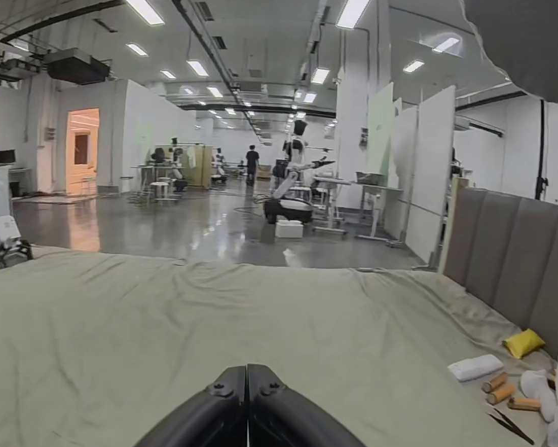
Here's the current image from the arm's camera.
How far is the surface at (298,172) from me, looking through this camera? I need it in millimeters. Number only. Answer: 4085
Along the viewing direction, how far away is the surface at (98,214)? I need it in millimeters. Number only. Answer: 4202
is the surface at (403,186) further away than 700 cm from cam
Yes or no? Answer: No
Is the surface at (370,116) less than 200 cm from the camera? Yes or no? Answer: No
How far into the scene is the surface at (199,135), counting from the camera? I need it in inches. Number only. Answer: 279.6
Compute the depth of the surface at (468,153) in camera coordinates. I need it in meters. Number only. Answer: 7.512
